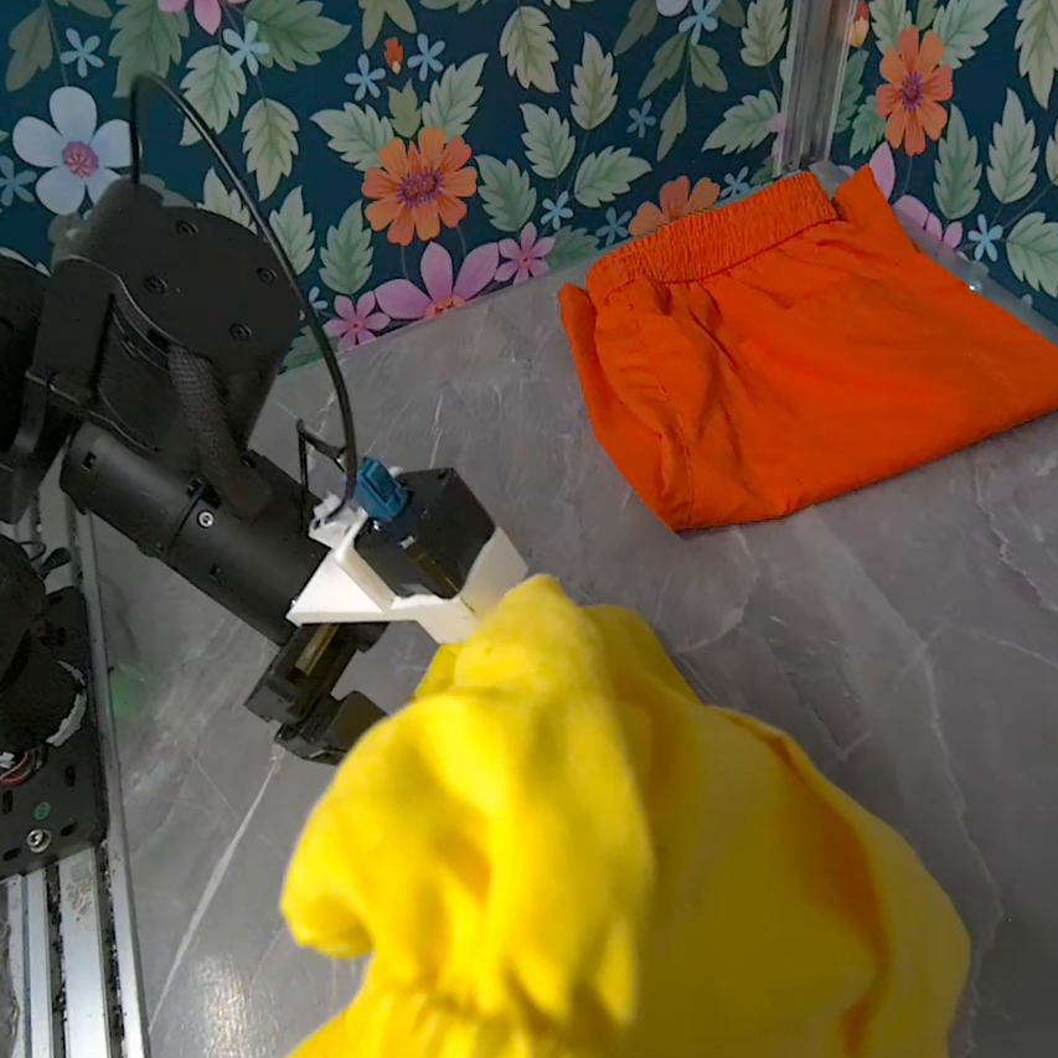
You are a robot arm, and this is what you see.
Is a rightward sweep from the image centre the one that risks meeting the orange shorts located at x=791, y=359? Yes
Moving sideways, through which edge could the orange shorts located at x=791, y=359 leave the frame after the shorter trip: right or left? Right
